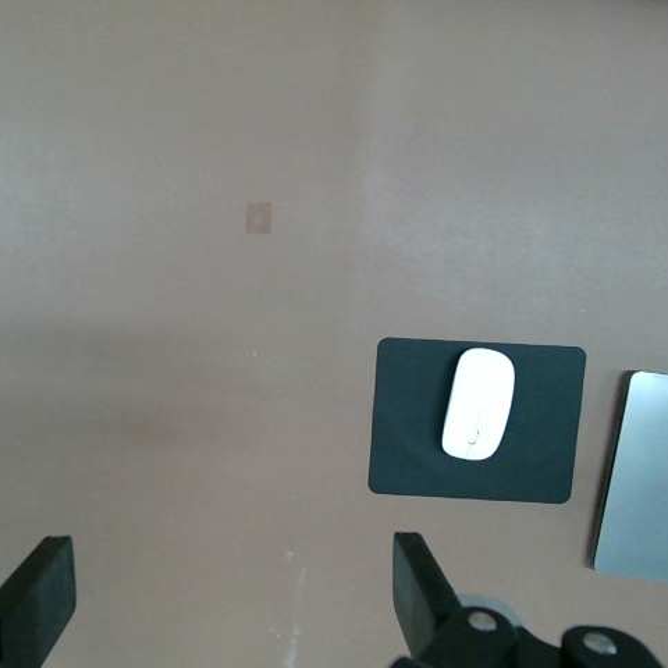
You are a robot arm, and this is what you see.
> How far off are the gripper fingertips from the mouse @ [480, 400]? Use meters. Round it.
0.42 meters.
